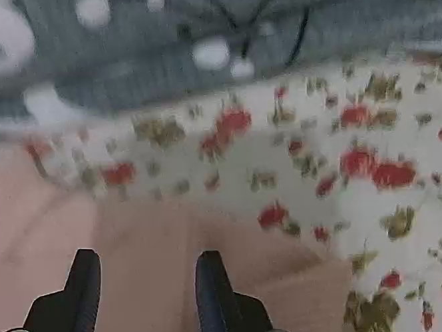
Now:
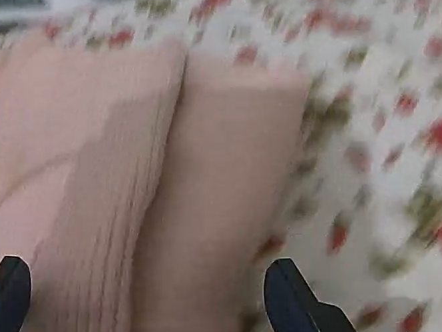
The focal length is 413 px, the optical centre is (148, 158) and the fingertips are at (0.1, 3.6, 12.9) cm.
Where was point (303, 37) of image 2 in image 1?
[338, 183]
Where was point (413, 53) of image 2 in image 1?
out of view
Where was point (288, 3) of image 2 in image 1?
[316, 131]
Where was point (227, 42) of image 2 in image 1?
[249, 191]
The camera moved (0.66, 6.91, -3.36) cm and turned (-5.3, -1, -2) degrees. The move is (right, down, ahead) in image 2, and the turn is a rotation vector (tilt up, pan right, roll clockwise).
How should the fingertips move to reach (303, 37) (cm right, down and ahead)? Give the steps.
Match in image 1: (338, 183)
Lens distortion: too large to triangulate
Depth ≈ 21.2 cm
Right of the camera ≈ 8.6 cm
Down from the camera ≈ -6.7 cm
From the fingertips = (right, down, depth) - fingertips = (8.6, -6.7, 21.2) - (0.1, 3.6, 12.9) = (8.5, -10.3, 8.3) cm
Is that point where the fingertips would close? no
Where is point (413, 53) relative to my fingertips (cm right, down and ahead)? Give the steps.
Match in image 1: out of view, so can't triangulate
Depth ≈ 17.7 cm
Right of the camera ≈ 13.7 cm
Down from the camera ≈ -5.5 cm
From the fingertips = (right, down, depth) - fingertips = (13.7, -5.5, 17.7) - (0.1, 3.6, 12.9) = (13.6, -9.1, 4.8) cm
Is that point where the fingertips would close? no
